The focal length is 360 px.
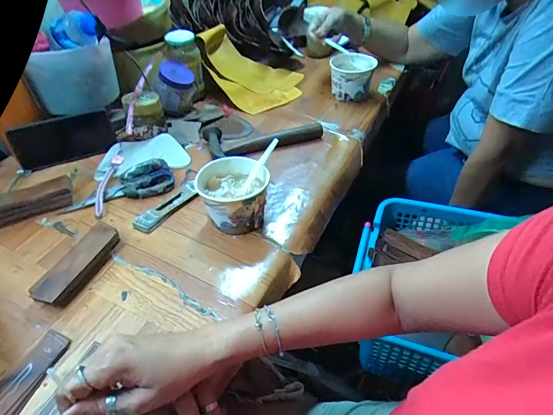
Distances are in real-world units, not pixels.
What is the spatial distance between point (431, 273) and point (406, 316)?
2.28 inches

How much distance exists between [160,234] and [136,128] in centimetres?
27.3

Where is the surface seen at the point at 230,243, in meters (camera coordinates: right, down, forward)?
(-0.065, 0.050, 0.511)

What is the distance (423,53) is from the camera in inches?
36.21

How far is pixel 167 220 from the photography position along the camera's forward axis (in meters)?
0.550

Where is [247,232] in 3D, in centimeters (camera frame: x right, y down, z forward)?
(-4.2, 3.6, 51.8)

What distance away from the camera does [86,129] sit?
106.3cm

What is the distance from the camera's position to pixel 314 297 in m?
0.381

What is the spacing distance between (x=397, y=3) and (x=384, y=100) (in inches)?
23.49

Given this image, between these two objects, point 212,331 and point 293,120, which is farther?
point 293,120

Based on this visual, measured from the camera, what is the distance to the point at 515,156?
25.69 inches

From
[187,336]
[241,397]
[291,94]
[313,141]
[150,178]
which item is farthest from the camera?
[291,94]

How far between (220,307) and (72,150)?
89.9 cm

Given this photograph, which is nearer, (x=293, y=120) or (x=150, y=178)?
(x=150, y=178)

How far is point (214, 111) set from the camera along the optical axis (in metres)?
0.807

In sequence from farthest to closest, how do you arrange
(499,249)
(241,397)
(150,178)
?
(150,178) > (241,397) > (499,249)

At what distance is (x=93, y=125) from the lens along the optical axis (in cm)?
105.7

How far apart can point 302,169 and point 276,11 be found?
2.329ft

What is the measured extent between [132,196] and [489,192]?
2.262ft

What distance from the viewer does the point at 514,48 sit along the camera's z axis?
1.964 feet

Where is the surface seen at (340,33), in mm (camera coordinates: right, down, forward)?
(149, -403, 841)

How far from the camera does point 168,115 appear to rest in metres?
0.758

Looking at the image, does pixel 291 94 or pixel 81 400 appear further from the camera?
pixel 291 94
